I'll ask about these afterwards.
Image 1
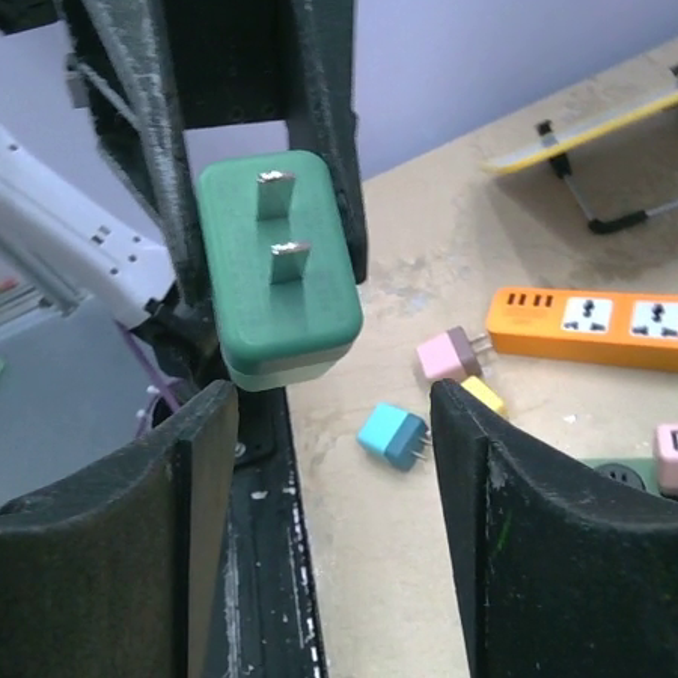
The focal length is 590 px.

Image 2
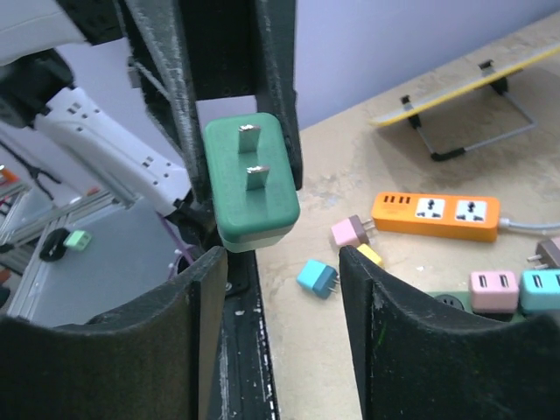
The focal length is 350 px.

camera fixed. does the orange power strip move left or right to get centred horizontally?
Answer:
left
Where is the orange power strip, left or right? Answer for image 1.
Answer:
right
